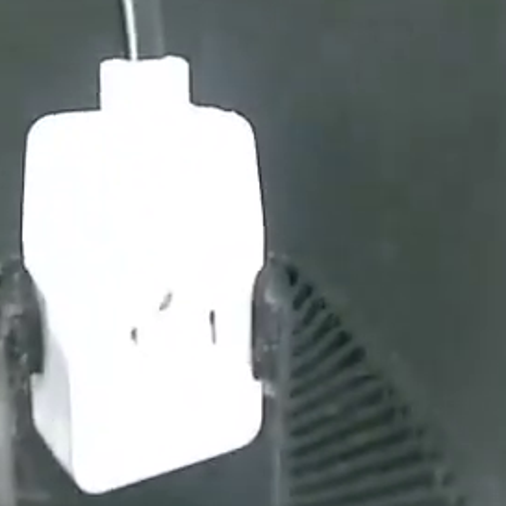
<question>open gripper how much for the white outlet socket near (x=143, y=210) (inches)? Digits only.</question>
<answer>1.4</answer>
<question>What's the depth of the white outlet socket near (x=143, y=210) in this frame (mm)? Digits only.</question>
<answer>122</answer>
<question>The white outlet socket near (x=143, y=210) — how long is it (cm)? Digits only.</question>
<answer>6.3</answer>
